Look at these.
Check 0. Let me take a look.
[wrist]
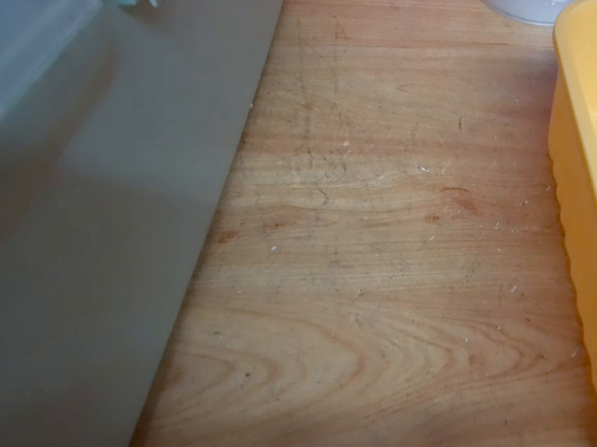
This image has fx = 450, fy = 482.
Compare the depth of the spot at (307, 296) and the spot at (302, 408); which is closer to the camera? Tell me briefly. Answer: Going with the spot at (302, 408).
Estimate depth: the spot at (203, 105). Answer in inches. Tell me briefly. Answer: 8.6 inches from the camera.
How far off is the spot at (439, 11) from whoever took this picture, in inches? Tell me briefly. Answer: Around 13.8 inches.
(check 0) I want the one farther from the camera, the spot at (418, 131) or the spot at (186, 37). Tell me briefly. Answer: I'd go with the spot at (418, 131).
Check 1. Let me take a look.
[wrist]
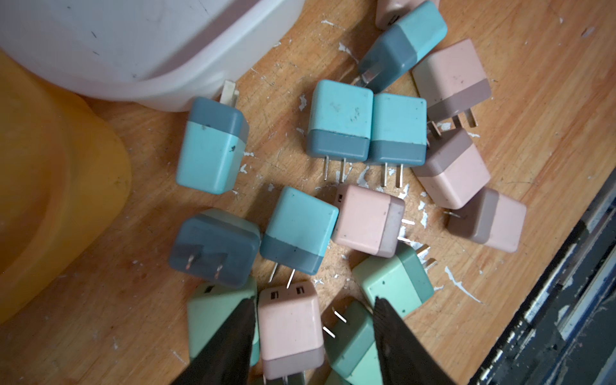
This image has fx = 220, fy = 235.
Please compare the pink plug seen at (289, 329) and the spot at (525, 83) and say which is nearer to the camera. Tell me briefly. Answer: That would be the pink plug seen at (289, 329).
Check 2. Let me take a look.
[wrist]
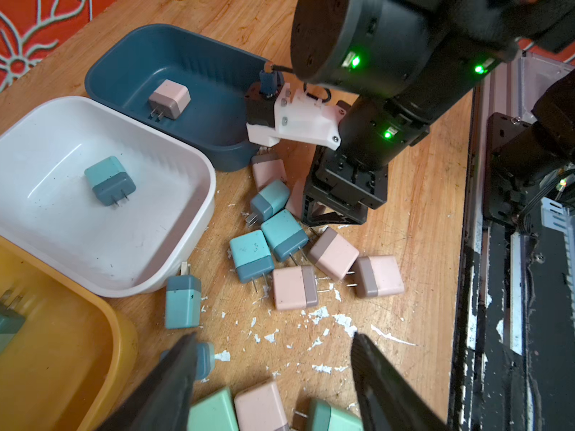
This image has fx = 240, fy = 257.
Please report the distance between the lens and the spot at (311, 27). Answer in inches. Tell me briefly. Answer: Close to 5.7 inches.
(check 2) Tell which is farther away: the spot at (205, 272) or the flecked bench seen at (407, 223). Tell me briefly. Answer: The flecked bench seen at (407, 223), by depth.
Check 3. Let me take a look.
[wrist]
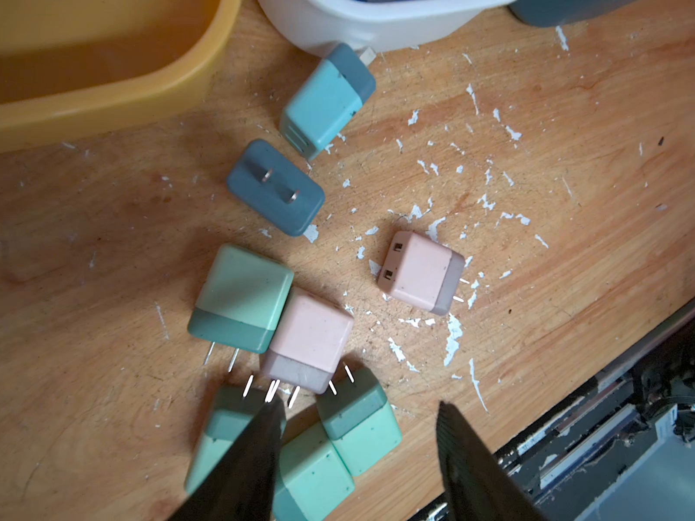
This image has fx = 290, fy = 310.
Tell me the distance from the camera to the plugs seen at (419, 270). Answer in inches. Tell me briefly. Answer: Around 7.1 inches.
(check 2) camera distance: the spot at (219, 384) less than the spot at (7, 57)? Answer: yes
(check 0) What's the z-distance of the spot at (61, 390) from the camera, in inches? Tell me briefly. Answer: Roughly 5.3 inches.
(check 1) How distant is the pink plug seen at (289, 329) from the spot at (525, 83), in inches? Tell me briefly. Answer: Best guess: 11.2 inches.
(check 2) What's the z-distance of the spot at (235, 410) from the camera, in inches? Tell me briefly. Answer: Somewhere near 8.7 inches.
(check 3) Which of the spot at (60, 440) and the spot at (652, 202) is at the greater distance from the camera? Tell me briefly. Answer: The spot at (652, 202), I'd say.
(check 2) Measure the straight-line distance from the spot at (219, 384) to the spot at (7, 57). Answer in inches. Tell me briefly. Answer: roughly 22.1 inches
